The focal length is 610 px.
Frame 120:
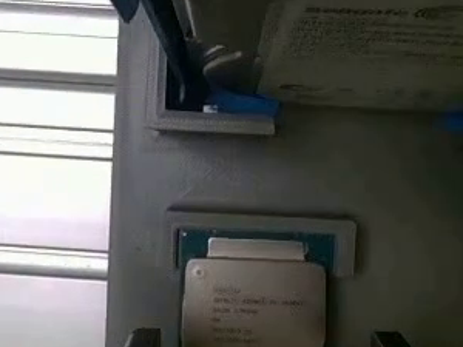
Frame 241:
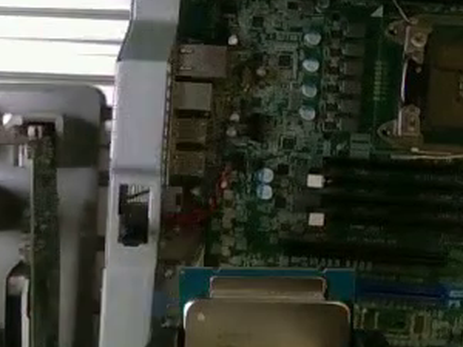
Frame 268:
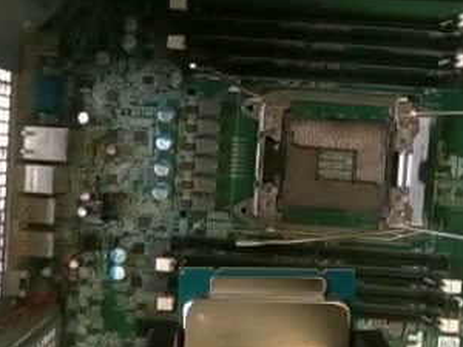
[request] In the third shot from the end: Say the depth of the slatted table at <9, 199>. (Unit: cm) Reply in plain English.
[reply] 19.8 centimetres from the camera.
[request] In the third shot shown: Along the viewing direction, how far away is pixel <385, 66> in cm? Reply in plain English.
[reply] Its depth is about 32.7 centimetres.
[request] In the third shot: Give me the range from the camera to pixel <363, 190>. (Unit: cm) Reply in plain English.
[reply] About 32.8 centimetres from the camera.
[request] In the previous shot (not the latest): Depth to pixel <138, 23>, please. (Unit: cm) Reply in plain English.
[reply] It's 20.8 centimetres away.
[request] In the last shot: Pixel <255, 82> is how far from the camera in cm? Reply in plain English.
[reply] That's 33.0 centimetres.
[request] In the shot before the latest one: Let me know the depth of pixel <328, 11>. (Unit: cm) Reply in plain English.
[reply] The depth is 34.3 centimetres.
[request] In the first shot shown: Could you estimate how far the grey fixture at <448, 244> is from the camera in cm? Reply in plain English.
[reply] I'd say 19.2 centimetres.
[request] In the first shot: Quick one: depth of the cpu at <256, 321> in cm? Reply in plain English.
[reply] Somewhere near 17.8 centimetres.
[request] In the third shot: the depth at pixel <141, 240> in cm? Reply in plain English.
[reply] Pixel <141, 240> sits about 33.5 centimetres away.
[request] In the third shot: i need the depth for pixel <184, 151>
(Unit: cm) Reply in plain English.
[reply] 33.2 centimetres, roughly.
